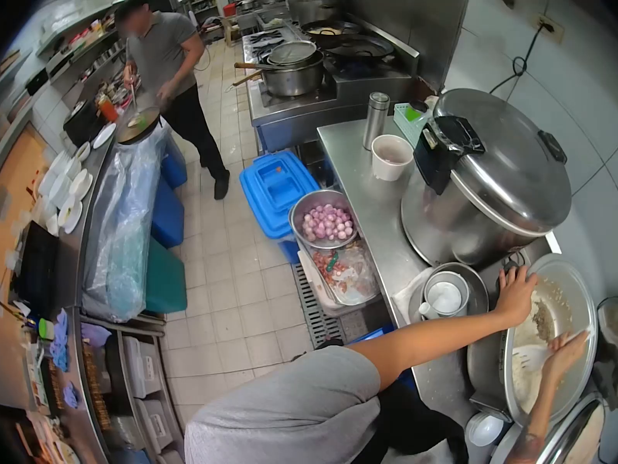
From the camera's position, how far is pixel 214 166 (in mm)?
1800

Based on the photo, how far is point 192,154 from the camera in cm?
212.9

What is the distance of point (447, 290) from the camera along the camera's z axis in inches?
20.22

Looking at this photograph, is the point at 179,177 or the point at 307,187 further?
the point at 179,177

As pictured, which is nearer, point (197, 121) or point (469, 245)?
point (469, 245)

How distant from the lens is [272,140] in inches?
48.09

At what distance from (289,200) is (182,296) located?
1.13 m

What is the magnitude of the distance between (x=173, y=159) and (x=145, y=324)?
152.9 centimetres

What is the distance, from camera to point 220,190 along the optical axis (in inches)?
72.08

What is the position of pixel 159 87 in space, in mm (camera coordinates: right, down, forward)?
(-878, -847, 996)

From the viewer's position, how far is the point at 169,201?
1640 millimetres

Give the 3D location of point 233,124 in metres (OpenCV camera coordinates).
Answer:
(-0.826, -1.173, 2.313)

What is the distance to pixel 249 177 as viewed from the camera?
118.3 centimetres

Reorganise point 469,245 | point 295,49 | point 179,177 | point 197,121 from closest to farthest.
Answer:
1. point 469,245
2. point 295,49
3. point 197,121
4. point 179,177

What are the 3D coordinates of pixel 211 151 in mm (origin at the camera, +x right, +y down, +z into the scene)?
(-766, -634, 1677)

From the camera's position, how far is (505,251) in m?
0.41

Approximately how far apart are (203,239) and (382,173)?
4.804 feet

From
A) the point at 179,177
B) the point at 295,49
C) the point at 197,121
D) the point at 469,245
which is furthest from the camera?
the point at 179,177

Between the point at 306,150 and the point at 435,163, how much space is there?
1215mm

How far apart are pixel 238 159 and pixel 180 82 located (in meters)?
1.07

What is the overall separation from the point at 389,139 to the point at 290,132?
2.371 ft

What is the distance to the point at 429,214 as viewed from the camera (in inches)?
22.63
